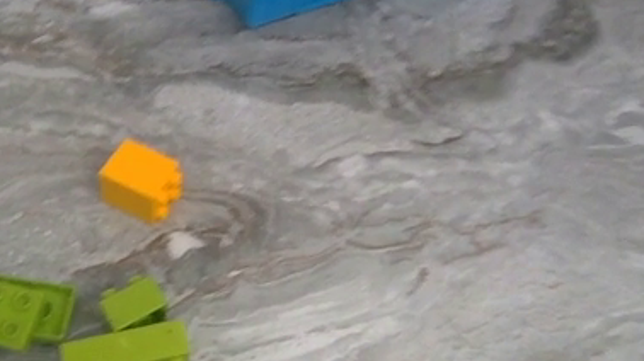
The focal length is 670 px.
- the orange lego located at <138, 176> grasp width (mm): 48
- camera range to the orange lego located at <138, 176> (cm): 40.4
